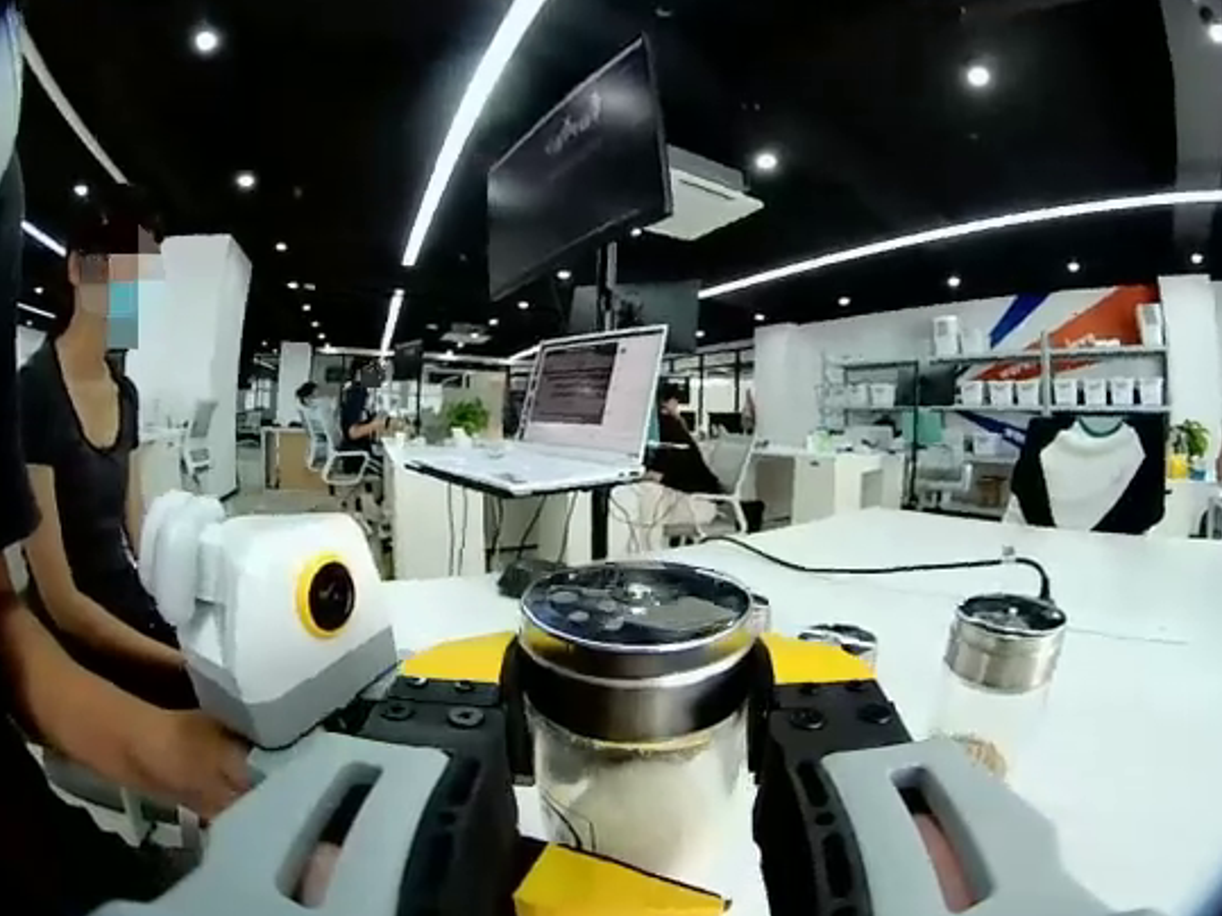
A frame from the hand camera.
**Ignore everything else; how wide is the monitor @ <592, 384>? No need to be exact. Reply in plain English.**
The width across the monitor @ <592, 384> works out to 22 centimetres.

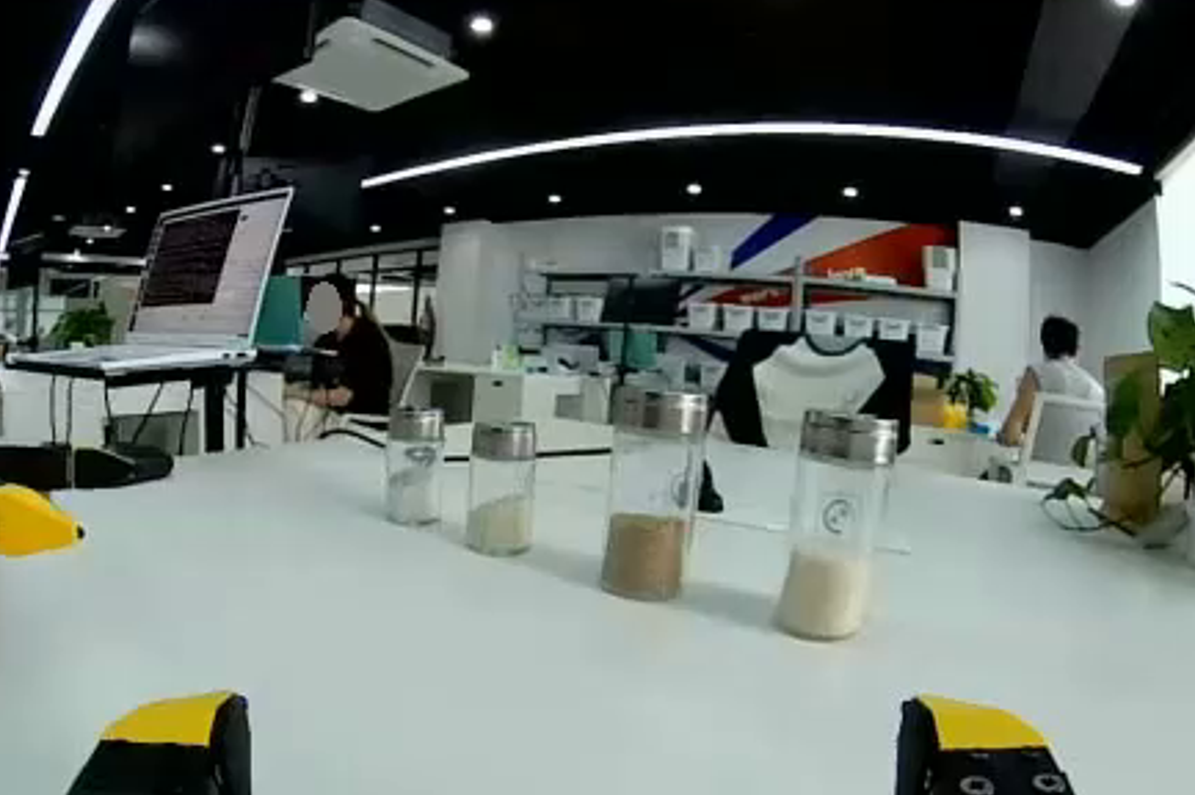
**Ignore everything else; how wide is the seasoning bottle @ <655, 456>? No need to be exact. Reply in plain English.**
The width across the seasoning bottle @ <655, 456> works out to 5 centimetres.

